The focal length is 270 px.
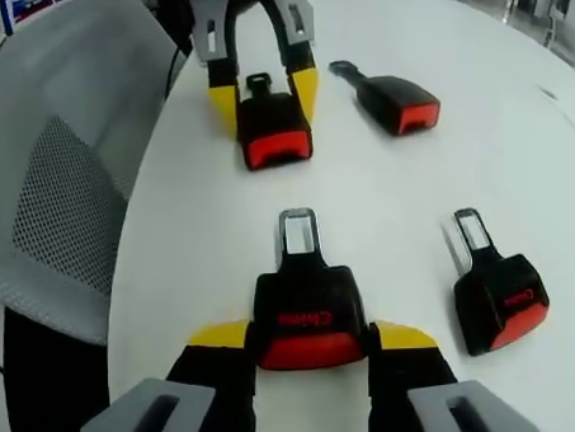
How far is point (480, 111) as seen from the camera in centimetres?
24.0

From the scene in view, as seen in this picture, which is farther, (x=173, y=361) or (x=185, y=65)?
(x=185, y=65)

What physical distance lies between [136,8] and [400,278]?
1.548 ft

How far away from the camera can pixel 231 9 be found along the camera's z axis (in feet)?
0.533

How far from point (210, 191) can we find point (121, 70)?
238 mm

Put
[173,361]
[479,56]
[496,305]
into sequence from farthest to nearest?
[479,56] > [173,361] > [496,305]

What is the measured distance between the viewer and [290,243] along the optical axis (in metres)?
0.151

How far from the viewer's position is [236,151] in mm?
220

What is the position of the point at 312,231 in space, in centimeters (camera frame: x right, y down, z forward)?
(1.5, 0.9, 15.4)

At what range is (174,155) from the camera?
0.736ft

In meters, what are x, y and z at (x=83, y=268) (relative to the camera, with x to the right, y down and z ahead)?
(-0.153, 0.040, 0.155)

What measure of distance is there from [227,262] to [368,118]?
0.185m

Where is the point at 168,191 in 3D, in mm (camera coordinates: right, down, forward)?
(-94, -19, 197)

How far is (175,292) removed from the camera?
147 mm

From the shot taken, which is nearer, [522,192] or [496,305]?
[496,305]

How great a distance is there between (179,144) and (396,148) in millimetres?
197

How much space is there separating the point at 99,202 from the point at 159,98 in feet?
0.637

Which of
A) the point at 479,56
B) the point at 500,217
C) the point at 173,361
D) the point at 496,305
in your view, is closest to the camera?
the point at 496,305

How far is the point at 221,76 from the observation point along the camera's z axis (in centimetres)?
18.2

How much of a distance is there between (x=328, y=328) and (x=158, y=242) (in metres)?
0.127

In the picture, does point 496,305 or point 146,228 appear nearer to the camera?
point 496,305

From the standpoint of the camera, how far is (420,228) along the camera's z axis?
16.2cm

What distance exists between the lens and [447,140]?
0.218 meters
